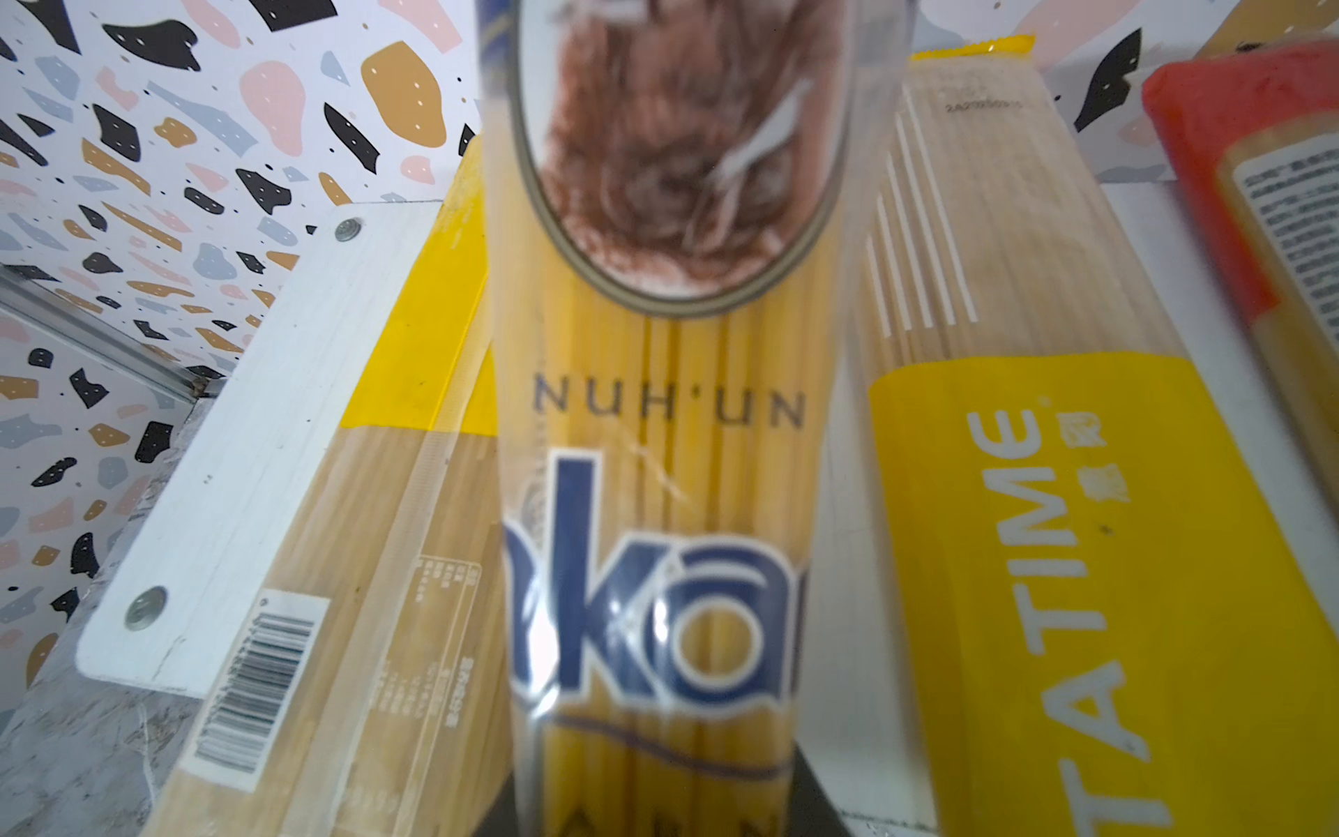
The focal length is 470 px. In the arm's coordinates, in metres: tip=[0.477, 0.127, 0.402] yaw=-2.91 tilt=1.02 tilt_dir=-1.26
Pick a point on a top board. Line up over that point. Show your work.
Top board: pixel (274, 434)
Where the gripper would land: (667, 687)
Offset right in the image ≈ -0.153 m
Offset up in the image ≈ 0.081 m
Image right, in the arm's axes = (cos(yaw), sin(yaw)) = (cos(-2.91), sin(-2.91)) = (-0.973, -0.230)
Image up, in the arm's axes = (-sin(yaw), cos(yaw)) = (0.230, -0.973)
Move = offset right × image right + offset up × image up = -0.153 × (-0.973, -0.230) + 0.081 × (0.230, -0.973) = (0.167, -0.044) m
Goal = tip + move = (0.477, 0.127) + (0.167, -0.044) = (0.644, 0.083) m
Distance to move = √(0.167² + (-0.044)²) = 0.173 m
Lined up before the move (within 0.02 m)? 0.173 ≥ 0.02, so no
